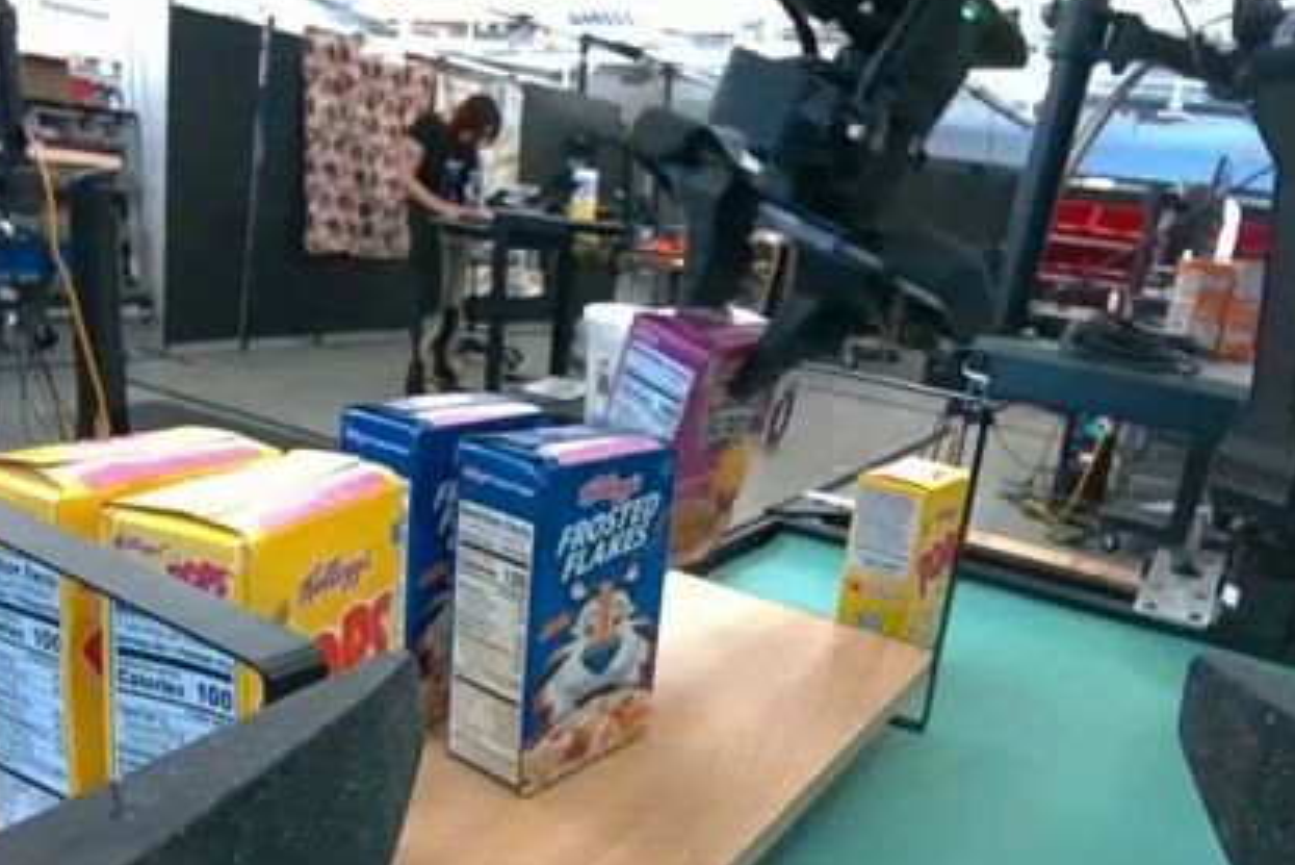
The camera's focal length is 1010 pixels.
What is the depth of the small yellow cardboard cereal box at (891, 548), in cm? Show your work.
Actual size ≈ 6.2 cm
Edge pixels: (848, 541), (953, 558)
Size in pixels = √((953 - 848)² + (558 - 541)²) = 106 px
Depth = focal length × actual size / size in pixels = 1010 × 6.2 / 106 = 59.1 cm
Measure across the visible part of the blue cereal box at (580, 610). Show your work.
Actual size ≈ 7.5 cm
Edge pixels: (456, 605), (655, 614)
Size in pixels = √((655 - 456)² + (614 - 605)²) = 199 px
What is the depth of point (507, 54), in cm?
461.9
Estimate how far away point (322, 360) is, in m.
4.320
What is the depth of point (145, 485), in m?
0.250
